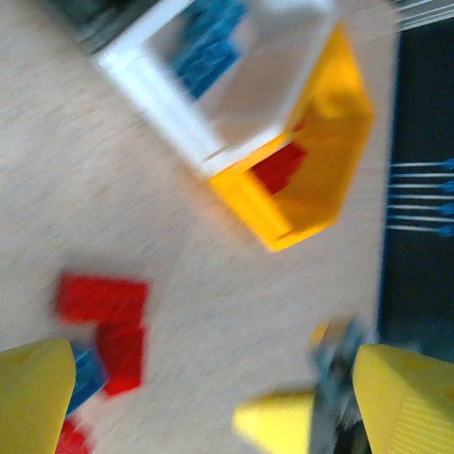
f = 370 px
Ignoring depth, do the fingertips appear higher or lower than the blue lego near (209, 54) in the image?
The fingertips are lower in the image.
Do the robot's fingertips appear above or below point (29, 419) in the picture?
The robot's fingertips appear above point (29, 419) in the picture.
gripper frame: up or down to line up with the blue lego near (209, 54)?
It's up in the gripper's frame.
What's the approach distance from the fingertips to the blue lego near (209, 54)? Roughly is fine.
23 cm from the fingertips.
